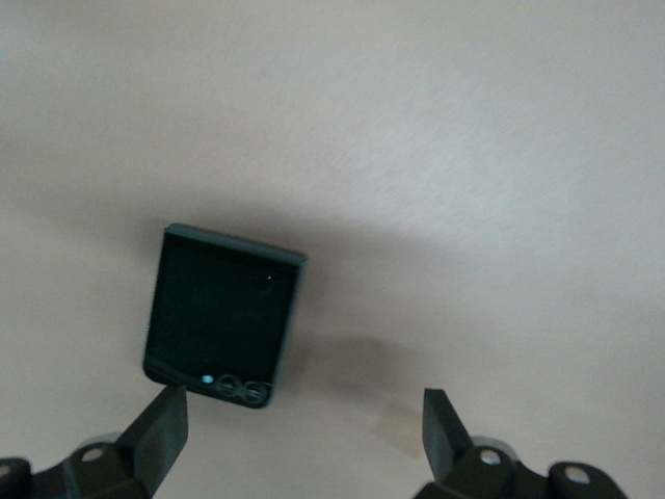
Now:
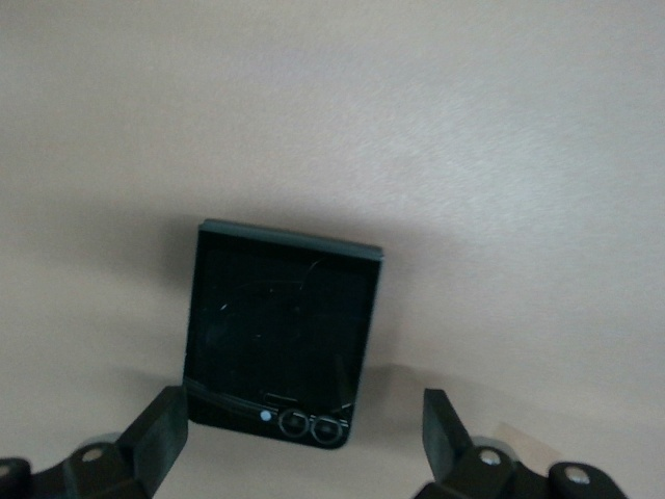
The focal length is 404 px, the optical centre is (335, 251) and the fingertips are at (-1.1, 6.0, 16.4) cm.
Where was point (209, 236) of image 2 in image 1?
[172, 237]
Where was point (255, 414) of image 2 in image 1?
[197, 377]
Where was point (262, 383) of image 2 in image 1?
[205, 353]
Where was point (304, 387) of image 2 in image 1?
[238, 359]
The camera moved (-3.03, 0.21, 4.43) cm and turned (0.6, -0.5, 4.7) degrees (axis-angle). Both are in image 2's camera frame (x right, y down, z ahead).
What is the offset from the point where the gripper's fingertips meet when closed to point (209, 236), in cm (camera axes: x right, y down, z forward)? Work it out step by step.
Same point in image 1: (172, 237)
Lens distortion: small
Without the rotation = (172, 237) rotated by (-0.6, 0.5, -4.7) degrees = (176, 254)
Parallax in x = 176 - 209 = -33 px
Pixels from centre = 176 - 335 = -159 px
Depth = (focal length * move right - pixels from centre * move ahead) / parallax = (404 * (-3.03) - (-159) * 4.43) / (-33) = (-1224.12 - (-704.37)) / (-33) = -519.75 / (-33) = 15.8 cm
Right of the camera = (x - centre x) * depth / focal length = (209 - 335) * 15.8 / 404 = -4.9 cm
Down from the camera = (y - centre y) * depth / focal length = (236 - 251) * 15.8 / 404 = -0.6 cm
From the fingertips = (right, down, depth) - fingertips = (-4.9, -0.6, 15.8) - (-1.1, 6.0, 16.4) = (-3.8, -6.6, -0.6) cm
Between the fingers? no
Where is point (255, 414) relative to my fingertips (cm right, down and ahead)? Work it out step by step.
Same point in image 1: (197, 377)
Lens distortion: small
Without the rotation = (197, 377) rotated by (-0.6, 0.5, -4.7) degrees = (211, 392)
Parallax in x = 211 - 255 = -44 px
Pixels from centre = 211 - 335 = -124 px
Depth = (focal length * move right - pixels from centre * move ahead) / parallax = (404 * (-3.03) - (-124) * 4.43) / (-44) = (-1224.12 - (-549.32)) / (-44) = -674.8 / (-44) = 15.3 cm
Right of the camera = (x - centre x) * depth / focal length = (255 - 335) * 15.3 / 404 = -3.0 cm
Down from the camera = (y - centre y) * depth / focal length = (414 - 251) * 15.3 / 404 = 6.2 cm
From the fingertips = (right, down, depth) - fingertips = (-3.0, 6.2, 15.3) - (-1.1, 6.0, 16.4) = (-1.9, 0.2, -1.1) cm
Between the fingers? yes
